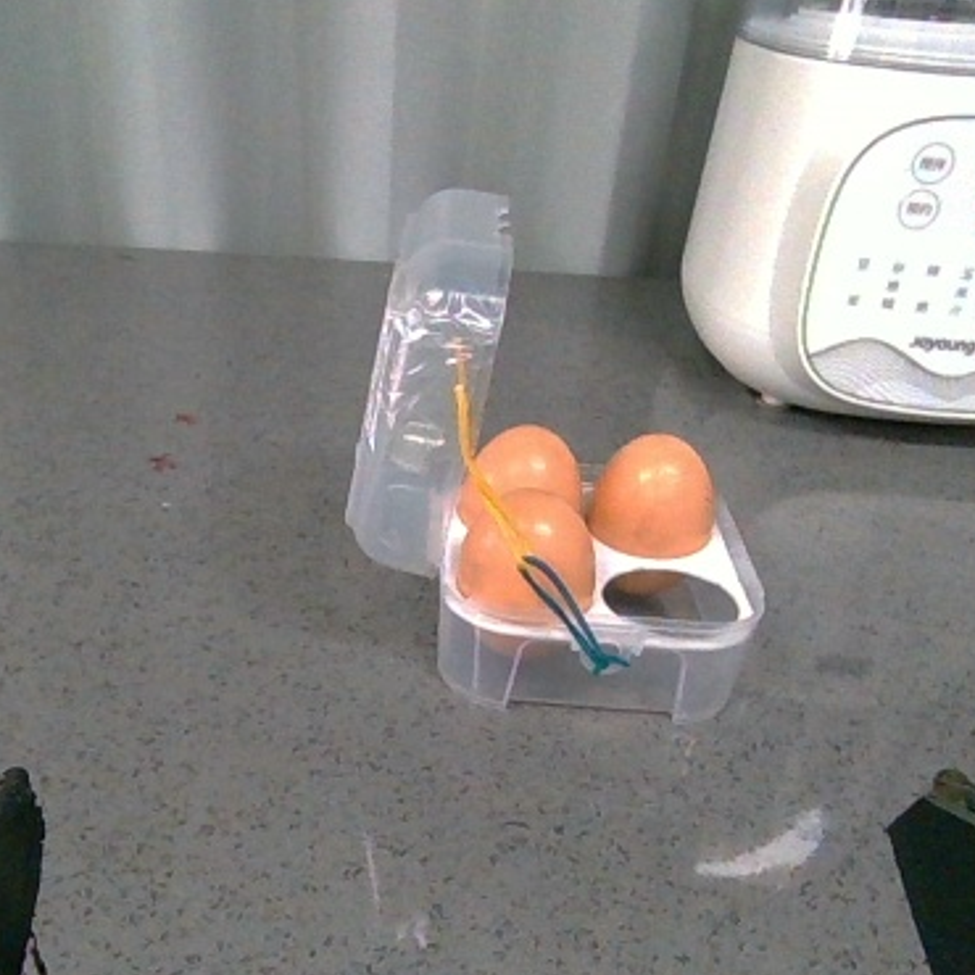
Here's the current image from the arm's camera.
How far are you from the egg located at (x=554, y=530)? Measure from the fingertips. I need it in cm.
About 21.7 cm

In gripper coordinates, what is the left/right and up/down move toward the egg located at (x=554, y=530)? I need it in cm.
Right 4.5 cm / down 7.1 cm

